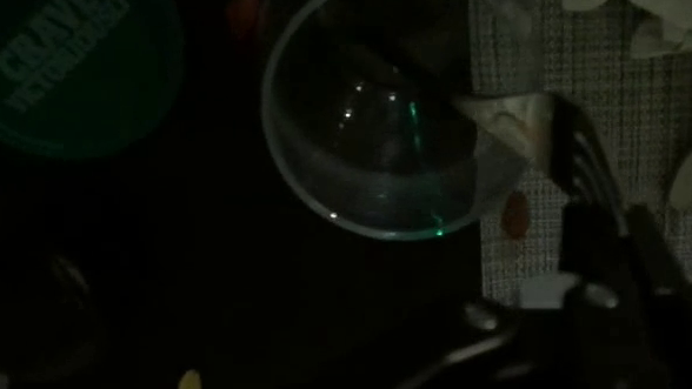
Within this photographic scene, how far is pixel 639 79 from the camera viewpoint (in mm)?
318

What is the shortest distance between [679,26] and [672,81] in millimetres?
34

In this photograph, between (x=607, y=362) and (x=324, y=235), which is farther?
(x=324, y=235)

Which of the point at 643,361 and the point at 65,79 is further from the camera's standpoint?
the point at 65,79

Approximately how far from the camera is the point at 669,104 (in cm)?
32.2

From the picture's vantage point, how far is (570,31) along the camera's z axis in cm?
31.2

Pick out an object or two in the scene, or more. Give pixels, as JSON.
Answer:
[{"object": "fork", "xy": [521, 120]}]

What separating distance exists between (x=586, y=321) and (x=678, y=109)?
0.231m

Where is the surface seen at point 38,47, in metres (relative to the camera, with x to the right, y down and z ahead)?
(-0.108, -0.052, 0.319)

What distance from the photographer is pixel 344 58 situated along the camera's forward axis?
11.36 inches

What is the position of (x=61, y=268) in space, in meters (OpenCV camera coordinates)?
(-0.095, 0.025, 0.307)

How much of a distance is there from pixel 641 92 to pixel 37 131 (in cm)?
22.6

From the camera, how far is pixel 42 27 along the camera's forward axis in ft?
1.036

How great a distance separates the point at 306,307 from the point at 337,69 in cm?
11.5

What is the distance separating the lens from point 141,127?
12.90 inches

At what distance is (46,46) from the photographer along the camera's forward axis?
0.318 metres

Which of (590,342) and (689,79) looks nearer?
(590,342)

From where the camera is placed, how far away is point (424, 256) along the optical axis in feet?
1.149
